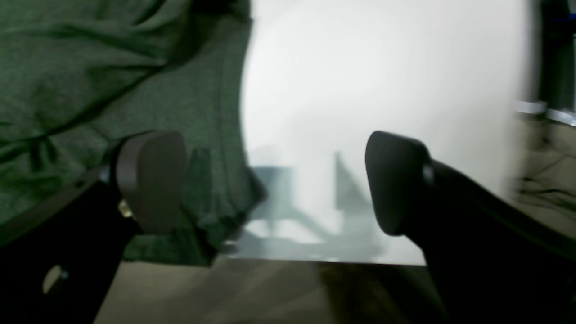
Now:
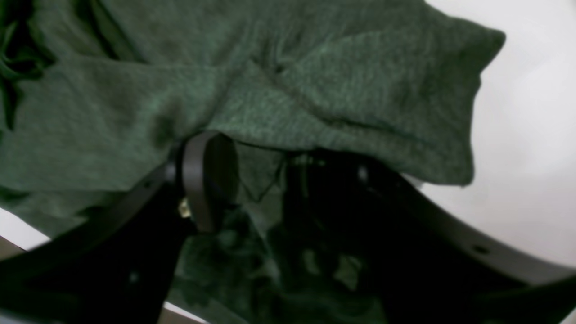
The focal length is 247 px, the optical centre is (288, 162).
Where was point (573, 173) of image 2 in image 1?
[251, 86]
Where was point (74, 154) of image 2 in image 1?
out of view
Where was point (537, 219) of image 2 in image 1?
[243, 118]
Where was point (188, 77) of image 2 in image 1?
out of view
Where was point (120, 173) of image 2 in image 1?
out of view
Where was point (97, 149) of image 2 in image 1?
out of view
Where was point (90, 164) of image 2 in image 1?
out of view
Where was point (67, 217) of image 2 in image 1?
out of view
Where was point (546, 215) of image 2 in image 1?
[247, 114]
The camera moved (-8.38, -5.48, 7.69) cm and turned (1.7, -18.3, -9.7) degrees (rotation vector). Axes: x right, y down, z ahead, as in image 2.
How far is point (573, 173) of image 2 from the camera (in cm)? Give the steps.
Same point in image 1: (251, 86)
Lens distortion: too large to triangulate
Estimated depth ≈ 10.6 cm
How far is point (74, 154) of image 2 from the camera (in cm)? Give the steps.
Same point in image 1: out of view, so can't triangulate
Estimated depth ≈ 11.7 cm
